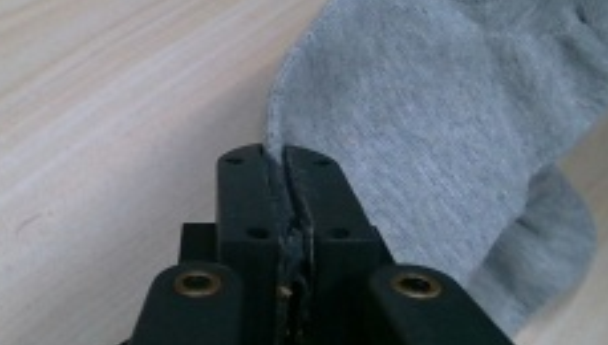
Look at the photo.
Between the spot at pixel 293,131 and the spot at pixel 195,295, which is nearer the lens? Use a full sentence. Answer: The nearer to the camera, of the spot at pixel 195,295 and the spot at pixel 293,131, is the spot at pixel 195,295.
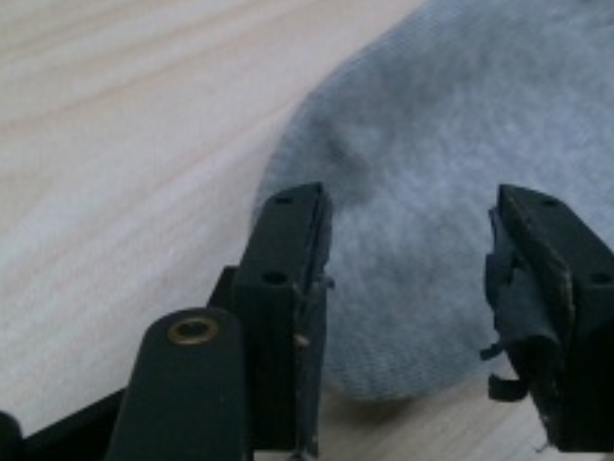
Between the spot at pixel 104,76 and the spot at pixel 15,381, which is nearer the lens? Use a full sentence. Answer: The nearer to the camera, of the spot at pixel 15,381 and the spot at pixel 104,76, is the spot at pixel 15,381.
